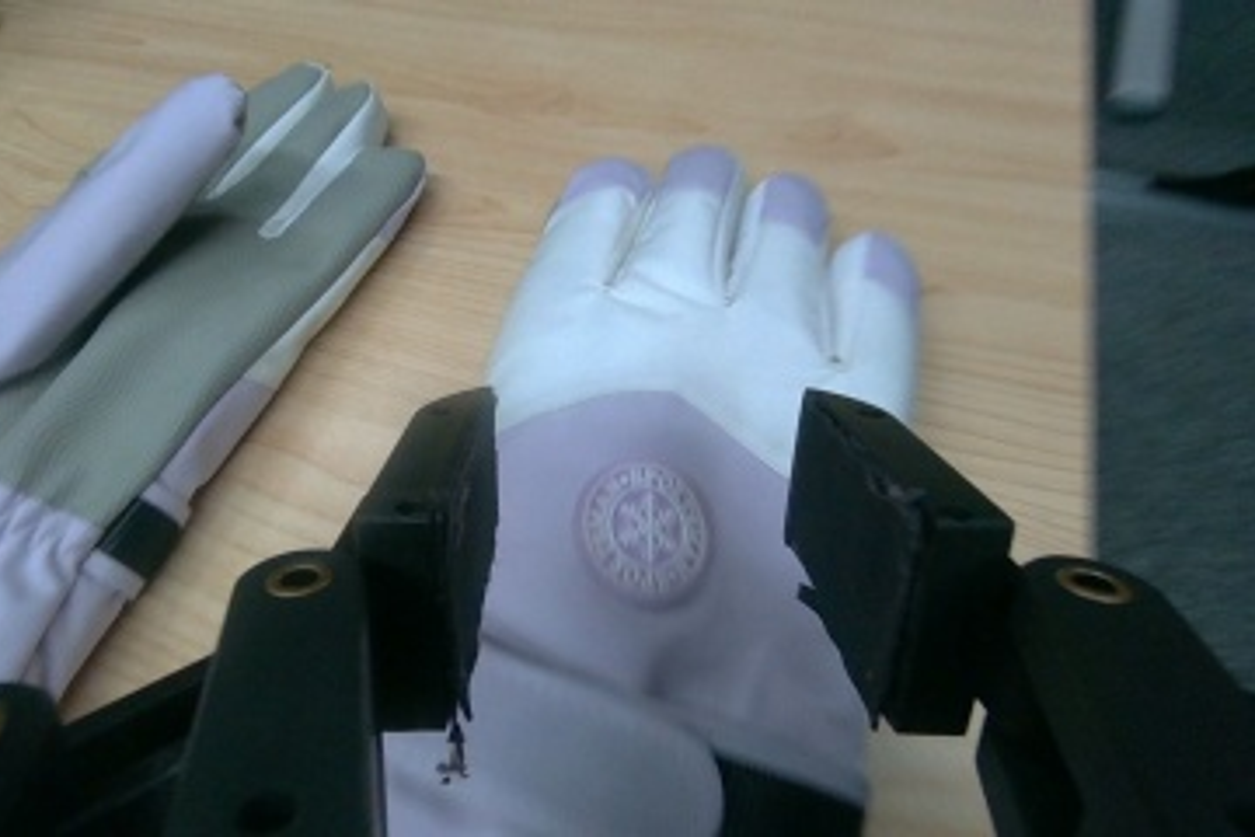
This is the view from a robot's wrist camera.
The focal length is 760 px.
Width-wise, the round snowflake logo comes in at 0.027 m.
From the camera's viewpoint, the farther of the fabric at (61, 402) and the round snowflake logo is the fabric.
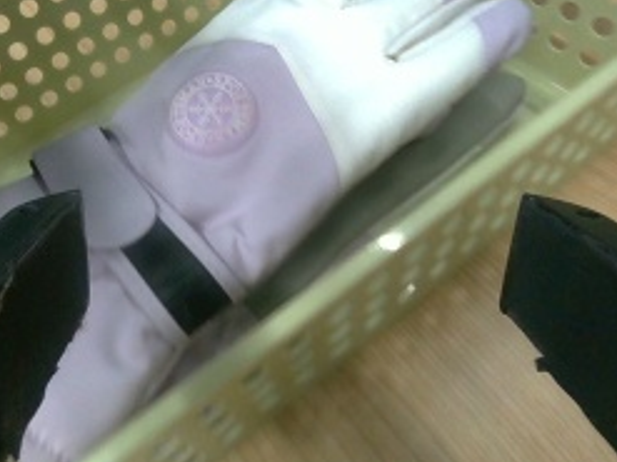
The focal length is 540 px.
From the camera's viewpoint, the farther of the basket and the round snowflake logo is the basket.
